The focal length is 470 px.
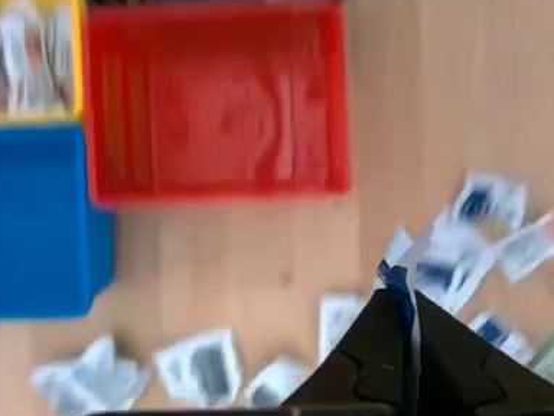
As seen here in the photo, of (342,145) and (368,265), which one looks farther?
(368,265)

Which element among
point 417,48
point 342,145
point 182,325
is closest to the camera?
point 342,145

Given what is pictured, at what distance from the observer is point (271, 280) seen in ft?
1.063

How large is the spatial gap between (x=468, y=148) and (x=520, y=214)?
57 mm

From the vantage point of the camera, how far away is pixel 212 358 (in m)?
0.328

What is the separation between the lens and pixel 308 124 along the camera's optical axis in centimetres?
31.9

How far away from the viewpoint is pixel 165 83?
0.335 m

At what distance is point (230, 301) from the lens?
1.080 feet

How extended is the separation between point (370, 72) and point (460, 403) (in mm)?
284

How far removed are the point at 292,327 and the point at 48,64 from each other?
0.781ft

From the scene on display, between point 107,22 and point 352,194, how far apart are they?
0.586ft

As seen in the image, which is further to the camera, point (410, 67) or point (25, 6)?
point (25, 6)

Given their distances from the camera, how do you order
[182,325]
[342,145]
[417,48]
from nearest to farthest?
[342,145], [417,48], [182,325]

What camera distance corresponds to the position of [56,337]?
352mm

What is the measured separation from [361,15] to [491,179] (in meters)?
0.142

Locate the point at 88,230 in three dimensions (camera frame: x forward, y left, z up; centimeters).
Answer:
(29.5, 10.9, -1.4)

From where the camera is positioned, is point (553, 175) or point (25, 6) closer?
point (553, 175)

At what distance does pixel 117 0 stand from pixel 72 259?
17.3 cm

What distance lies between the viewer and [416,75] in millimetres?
307

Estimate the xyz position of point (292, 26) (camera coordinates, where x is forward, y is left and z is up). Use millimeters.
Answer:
(292, -10, 111)

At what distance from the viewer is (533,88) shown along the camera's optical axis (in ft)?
0.959

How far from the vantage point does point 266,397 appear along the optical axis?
0.319 m

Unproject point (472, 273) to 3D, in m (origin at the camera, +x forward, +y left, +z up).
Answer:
(0.296, -0.131, -0.044)
